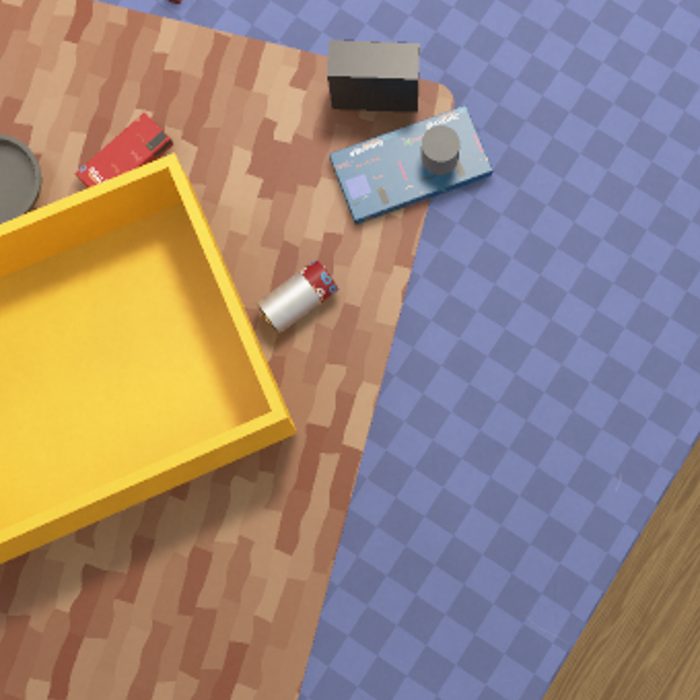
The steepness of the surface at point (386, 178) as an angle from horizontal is 0°.
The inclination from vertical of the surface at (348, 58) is 90°.
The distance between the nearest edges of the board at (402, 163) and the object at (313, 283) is 4 cm.
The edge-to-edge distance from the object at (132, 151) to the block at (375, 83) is 11 cm.
